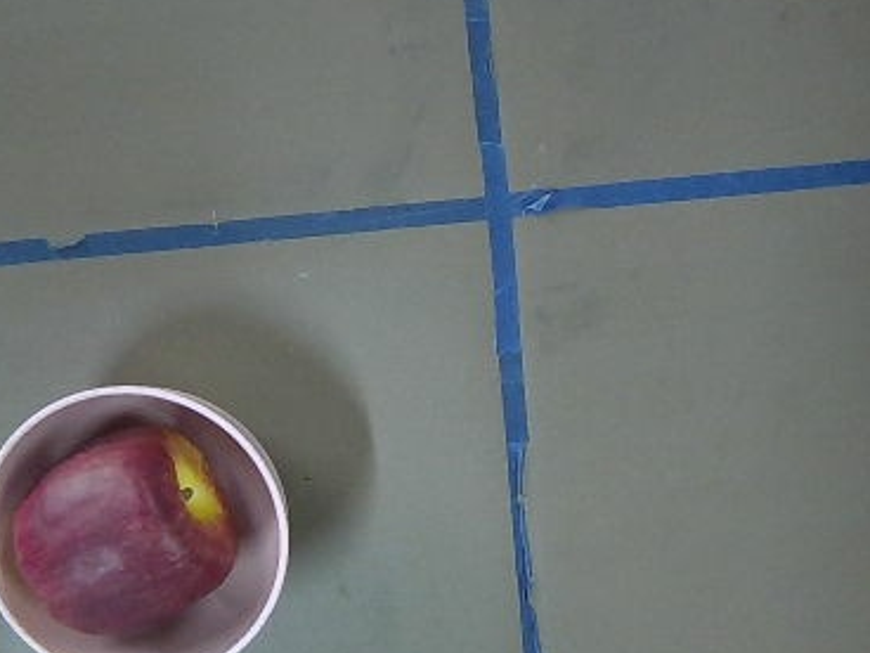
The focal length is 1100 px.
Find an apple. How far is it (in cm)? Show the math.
Position in the image: (126, 533)
Edge pixels: (43, 606), (208, 465)
Span in the image = √((208 - 43)² + (606 - 465)²) = 217 px
Real span ≈ 7.9 cm
Distance from the camera = focal length · real span / span in the image = 1100 · 7.9 / 217 = 40.0 cm
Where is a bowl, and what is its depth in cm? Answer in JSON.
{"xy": [268, 590], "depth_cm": 43.9}
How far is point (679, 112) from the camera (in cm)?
44.8
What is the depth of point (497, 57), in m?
0.445
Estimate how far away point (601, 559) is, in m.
0.474
